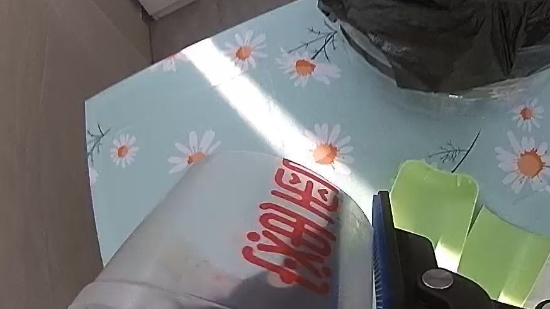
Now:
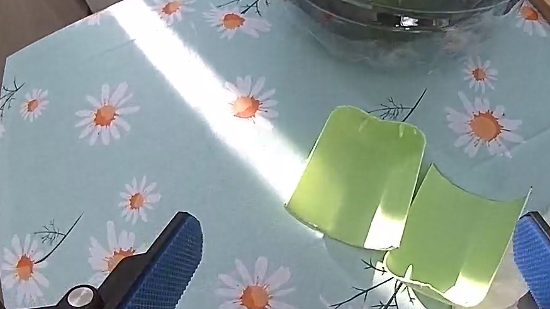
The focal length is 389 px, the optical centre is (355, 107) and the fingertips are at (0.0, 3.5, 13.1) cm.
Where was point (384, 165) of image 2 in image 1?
[444, 207]
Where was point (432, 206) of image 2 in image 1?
[482, 240]
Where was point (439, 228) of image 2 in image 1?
[488, 258]
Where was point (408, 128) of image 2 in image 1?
[464, 178]
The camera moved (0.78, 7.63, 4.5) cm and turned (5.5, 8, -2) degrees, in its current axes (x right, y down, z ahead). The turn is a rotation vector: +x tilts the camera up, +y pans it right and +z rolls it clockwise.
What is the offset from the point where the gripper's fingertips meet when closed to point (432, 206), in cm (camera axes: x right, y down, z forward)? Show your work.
Match in image 1: (482, 240)
Lens distortion: too large to triangulate
Estimated depth ~ 25.2 cm
Right of the camera ~ 5.1 cm
Down from the camera ~ 6.7 cm
Offset = (right, down, depth) - fingertips = (5.1, 6.7, 25.2) - (0.0, 3.5, 13.1) = (5.1, 3.2, 12.1) cm
Would the fingertips close on that exact spot? no
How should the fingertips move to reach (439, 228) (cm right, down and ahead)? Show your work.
Match in image 1: (488, 258)
Lens distortion: too large to triangulate
Estimated depth ~ 24.5 cm
Right of the camera ~ 5.6 cm
Down from the camera ~ 8.1 cm
Offset = (right, down, depth) - fingertips = (5.6, 8.1, 24.5) - (0.0, 3.5, 13.1) = (5.6, 4.6, 11.4) cm
Would the fingertips close on that exact spot? no
